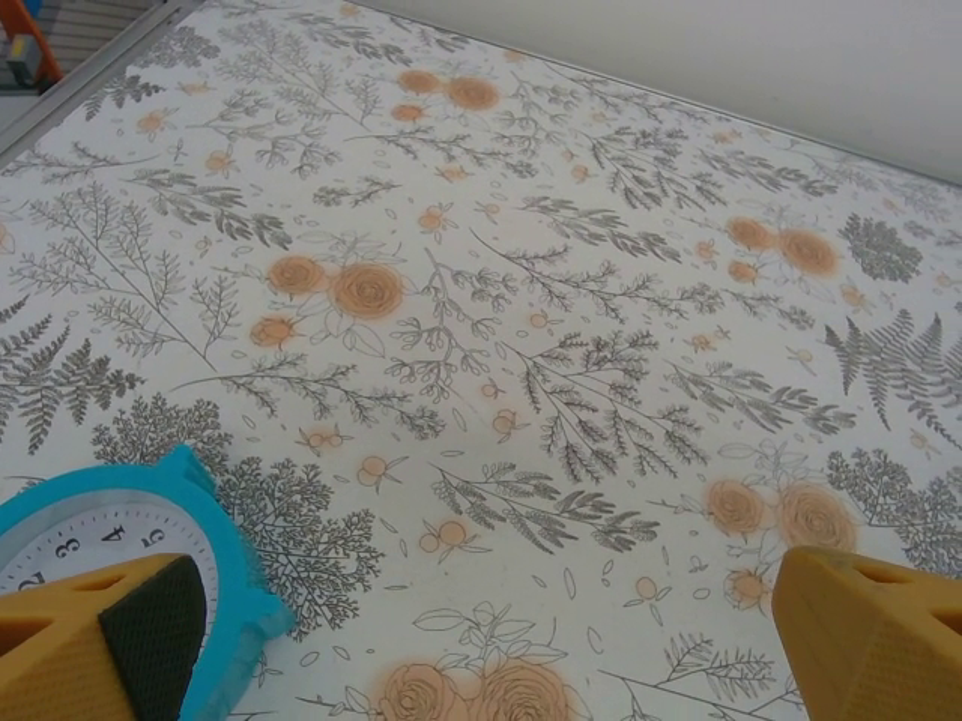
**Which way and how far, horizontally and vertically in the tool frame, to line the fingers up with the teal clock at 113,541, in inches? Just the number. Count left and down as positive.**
[5.5, 3.3]

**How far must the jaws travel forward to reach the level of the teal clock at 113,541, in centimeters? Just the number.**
10.0

